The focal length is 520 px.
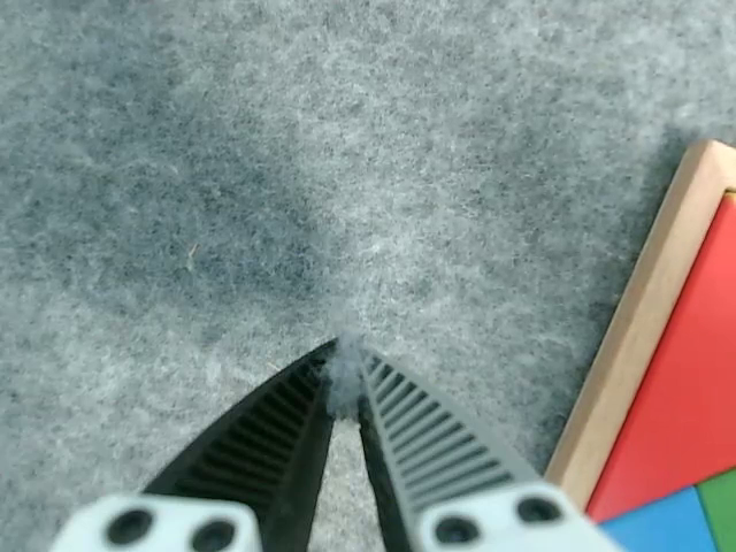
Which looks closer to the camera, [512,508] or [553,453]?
[512,508]

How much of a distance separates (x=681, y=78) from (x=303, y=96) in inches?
4.53

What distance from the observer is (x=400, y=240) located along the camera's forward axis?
0.501 feet

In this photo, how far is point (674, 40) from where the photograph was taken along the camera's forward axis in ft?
0.522

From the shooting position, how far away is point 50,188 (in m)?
0.150

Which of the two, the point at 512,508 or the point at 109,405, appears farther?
the point at 109,405

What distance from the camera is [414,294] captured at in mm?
152

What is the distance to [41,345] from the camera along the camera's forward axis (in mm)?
149

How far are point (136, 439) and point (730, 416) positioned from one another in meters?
0.169

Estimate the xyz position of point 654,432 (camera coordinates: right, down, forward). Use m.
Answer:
(0.081, 0.043, 0.146)

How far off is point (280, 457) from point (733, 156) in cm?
14.5

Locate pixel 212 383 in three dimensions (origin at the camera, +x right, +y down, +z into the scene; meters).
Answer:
(-0.044, 0.030, 0.150)

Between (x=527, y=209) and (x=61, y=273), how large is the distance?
0.448ft

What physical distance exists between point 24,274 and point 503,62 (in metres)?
0.152

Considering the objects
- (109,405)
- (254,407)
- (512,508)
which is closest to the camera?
(512,508)

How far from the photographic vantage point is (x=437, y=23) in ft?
0.510

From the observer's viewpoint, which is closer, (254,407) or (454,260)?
(254,407)

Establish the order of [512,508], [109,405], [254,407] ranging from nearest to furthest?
[512,508], [254,407], [109,405]

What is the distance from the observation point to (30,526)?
14.7 centimetres

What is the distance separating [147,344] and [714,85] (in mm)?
187

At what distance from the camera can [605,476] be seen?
0.145 meters

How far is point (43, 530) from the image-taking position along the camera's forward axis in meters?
0.147

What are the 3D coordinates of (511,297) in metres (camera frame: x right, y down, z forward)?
(0.043, 0.005, 0.154)
